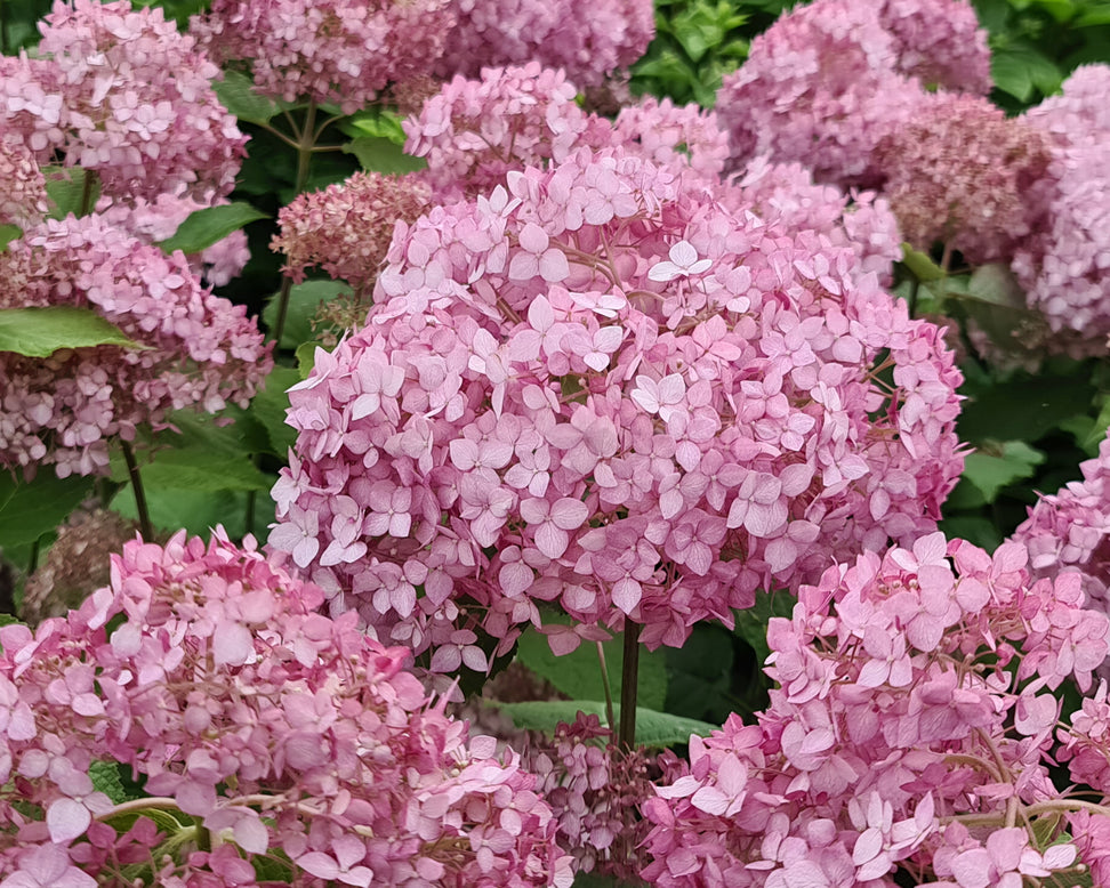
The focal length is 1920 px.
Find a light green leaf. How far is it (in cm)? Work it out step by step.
Pixel: (569, 711)
Endpoints: (496, 704), (713, 729)
Size in the image = √((713 − 496)² + (729 − 704)²) = 218 px
Actual size ≈ 6.3 cm
Distance = focal length × actual size ÷ size in the image = 1920 × 6.3 ÷ 218 = 55.5 cm
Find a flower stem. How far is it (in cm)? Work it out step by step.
Pixel: (298, 187)
Endpoints: (275, 349), (312, 103)
Size in the image = √((312 − 275)² + (349 − 103)²) = 249 px
Actual size ≈ 8.6 cm
Distance = focal length × actual size ÷ size in the image = 1920 × 8.6 ÷ 249 = 66.3 cm
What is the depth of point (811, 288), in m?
0.49
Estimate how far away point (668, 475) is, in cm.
43.2
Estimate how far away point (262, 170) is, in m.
0.78
